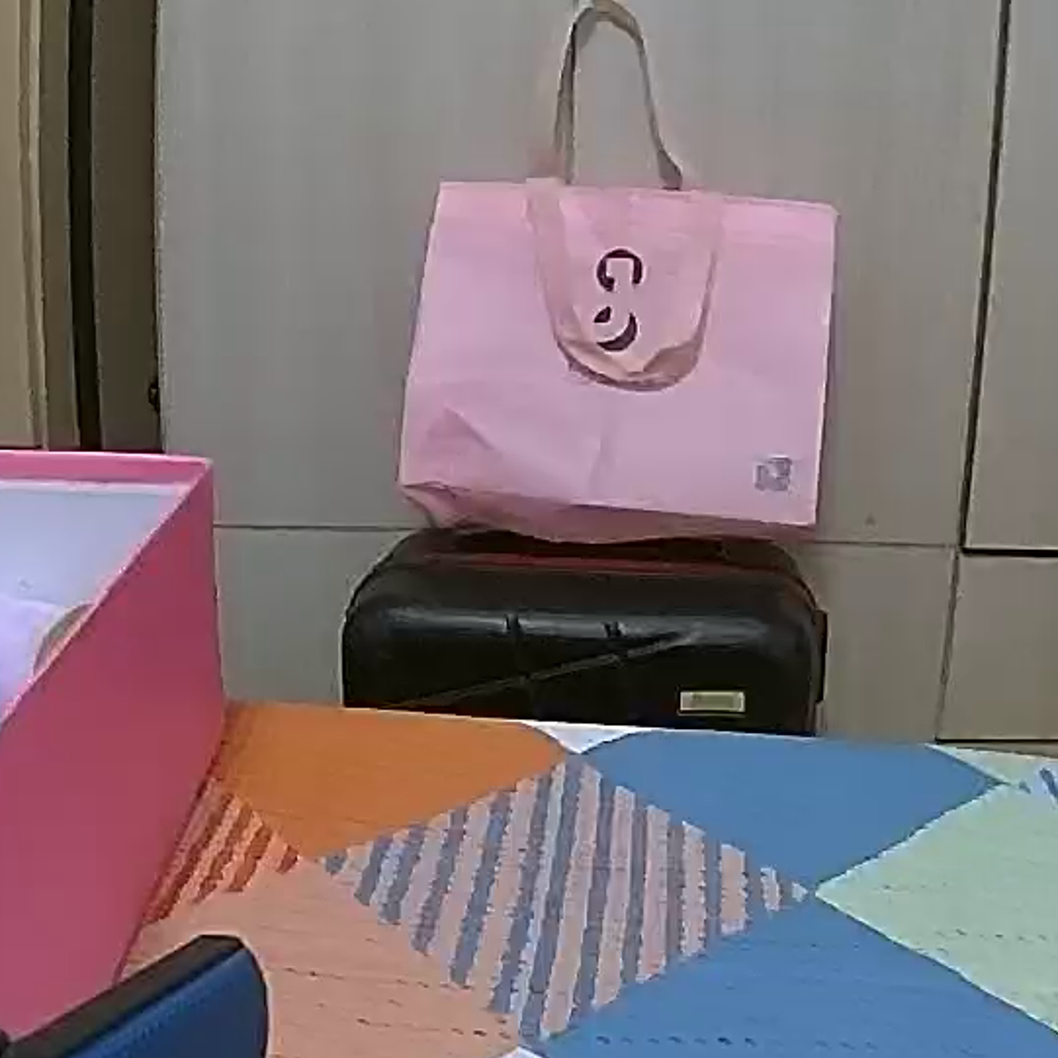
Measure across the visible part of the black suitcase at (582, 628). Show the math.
True size ≈ 36.0 cm
Opposite edges: (343, 618), (826, 640)
Size in pixels = √((826 − 343)² + (640 − 618)²) = 484 px
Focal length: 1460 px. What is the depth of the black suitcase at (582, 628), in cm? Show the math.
Distance = focal length × true size / size in pixels = 1460 × 36.0 / 484 = 108.6 cm
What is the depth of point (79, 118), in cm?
125.7
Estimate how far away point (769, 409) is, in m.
1.086
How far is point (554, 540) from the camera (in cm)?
114.2
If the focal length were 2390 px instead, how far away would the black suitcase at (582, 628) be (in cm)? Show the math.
Distance = focal length × true size / size in pixels = 2390 × 36.0 / 484 = 177.8 cm
